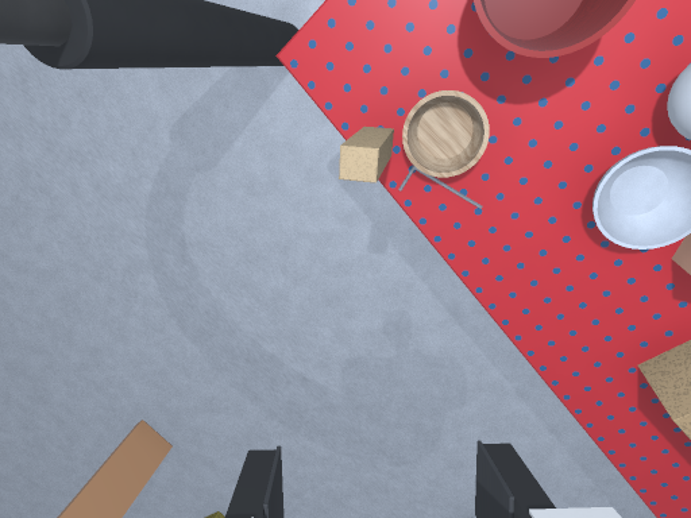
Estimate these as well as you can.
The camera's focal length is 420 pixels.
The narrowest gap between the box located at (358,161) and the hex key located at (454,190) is 2.2cm.
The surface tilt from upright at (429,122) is 89°.
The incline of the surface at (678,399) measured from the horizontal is 90°.
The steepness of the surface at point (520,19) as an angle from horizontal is 0°.
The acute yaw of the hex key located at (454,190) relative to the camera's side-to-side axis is 28°.
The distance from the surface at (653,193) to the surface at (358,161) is 25.8cm.
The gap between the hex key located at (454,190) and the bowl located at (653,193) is 8.9cm.
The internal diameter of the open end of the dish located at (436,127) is 6.2cm.
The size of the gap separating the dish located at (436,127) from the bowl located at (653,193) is 9.4cm.
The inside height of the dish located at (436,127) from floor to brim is 2.5cm.
